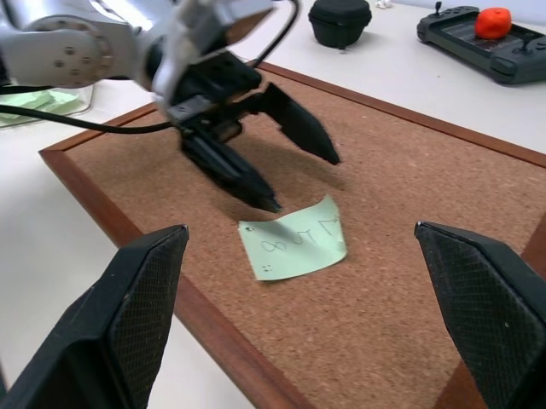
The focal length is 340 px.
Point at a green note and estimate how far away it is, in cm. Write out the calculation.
Position in the image: (296, 244)
Endpoints: (247, 255), (342, 227)
Apparent size = sqrt((342 - 247)**2 + (255 - 227)**2) = 99 px
Physical size ~ 6.7 cm
Depth = focal length * physical size / apparent size = 340 * 6.7 / 99 = 23.0 cm
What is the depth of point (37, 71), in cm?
22.1
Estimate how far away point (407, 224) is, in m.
0.232
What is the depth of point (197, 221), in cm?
24.7
